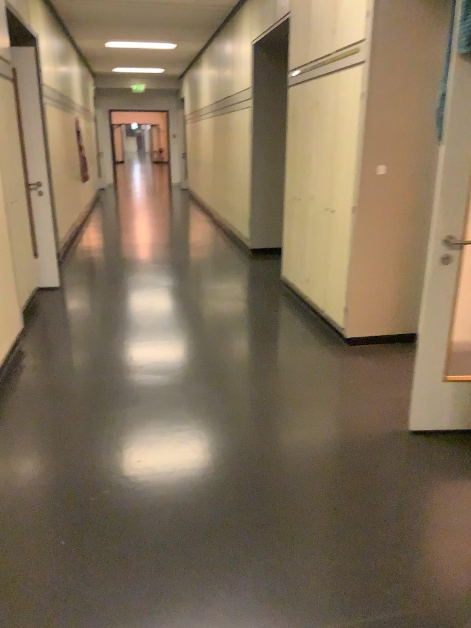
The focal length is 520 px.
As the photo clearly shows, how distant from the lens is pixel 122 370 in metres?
3.32

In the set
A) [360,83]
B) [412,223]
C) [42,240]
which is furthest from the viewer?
[42,240]

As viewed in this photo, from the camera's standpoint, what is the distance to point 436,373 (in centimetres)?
254

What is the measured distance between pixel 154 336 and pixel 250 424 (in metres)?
1.43

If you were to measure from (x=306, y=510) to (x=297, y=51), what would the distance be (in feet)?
12.4

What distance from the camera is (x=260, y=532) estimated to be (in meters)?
1.95

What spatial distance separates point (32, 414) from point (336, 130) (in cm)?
267

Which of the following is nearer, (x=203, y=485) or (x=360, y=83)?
(x=203, y=485)

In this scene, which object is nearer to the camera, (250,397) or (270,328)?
(250,397)

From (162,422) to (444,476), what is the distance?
1.37 meters

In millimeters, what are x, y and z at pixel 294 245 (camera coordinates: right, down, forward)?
(548, -566, 4781)

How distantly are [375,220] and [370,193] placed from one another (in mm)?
186

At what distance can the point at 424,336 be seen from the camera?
8.15 feet

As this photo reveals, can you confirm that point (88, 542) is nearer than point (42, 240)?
Yes

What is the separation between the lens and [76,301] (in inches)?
183

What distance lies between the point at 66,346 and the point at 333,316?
1931mm

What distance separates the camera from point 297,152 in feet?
14.9

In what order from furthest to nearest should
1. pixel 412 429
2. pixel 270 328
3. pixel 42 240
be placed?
pixel 42 240 → pixel 270 328 → pixel 412 429

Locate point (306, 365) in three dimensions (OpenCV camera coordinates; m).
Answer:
(0.47, 0.38, 3.38)

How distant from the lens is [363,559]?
183 centimetres

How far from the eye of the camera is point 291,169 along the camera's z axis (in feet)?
15.5

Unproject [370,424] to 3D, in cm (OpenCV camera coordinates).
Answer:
(70, 60, 268)

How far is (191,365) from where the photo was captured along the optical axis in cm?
340
